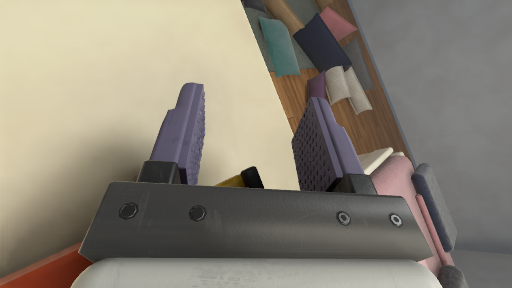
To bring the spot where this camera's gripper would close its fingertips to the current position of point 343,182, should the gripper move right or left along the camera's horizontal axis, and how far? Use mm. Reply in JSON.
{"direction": "right", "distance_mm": 36}

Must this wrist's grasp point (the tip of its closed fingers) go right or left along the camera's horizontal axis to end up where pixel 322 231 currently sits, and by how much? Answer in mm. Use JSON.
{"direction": "right", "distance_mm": 21}

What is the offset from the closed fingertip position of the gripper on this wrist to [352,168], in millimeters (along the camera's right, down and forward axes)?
(41, 26, -41)

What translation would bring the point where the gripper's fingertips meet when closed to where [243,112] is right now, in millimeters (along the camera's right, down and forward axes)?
(-10, -13, 76)

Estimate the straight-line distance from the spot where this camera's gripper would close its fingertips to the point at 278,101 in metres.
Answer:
0.12

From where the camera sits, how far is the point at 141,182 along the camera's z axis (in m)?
0.07

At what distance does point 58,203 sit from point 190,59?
13.3 centimetres

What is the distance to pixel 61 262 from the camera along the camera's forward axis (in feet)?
0.29

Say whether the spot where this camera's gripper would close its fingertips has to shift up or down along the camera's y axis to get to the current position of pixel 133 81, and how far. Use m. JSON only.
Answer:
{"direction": "up", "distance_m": 0.027}

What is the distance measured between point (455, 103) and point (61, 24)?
377.9cm

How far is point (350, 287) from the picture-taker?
2.14 inches

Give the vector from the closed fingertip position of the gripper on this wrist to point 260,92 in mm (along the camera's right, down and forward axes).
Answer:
(6, -37, 97)

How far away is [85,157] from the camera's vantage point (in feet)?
0.41

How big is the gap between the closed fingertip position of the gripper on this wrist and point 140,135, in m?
0.08

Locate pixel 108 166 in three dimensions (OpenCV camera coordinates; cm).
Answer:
(-8.8, 1.3, 13.2)

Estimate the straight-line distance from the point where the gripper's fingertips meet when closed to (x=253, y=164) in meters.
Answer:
0.08

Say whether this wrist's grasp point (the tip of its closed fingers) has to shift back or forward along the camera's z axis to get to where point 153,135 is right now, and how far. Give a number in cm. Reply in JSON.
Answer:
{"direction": "forward", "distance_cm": 2.2}

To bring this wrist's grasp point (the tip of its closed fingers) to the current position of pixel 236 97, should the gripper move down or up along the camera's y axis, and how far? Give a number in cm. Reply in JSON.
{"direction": "up", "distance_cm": 2.7}

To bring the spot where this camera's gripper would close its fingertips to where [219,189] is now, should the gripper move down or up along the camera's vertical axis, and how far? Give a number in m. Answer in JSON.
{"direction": "down", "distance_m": 0.030}

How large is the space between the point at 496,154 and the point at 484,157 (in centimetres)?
10.9
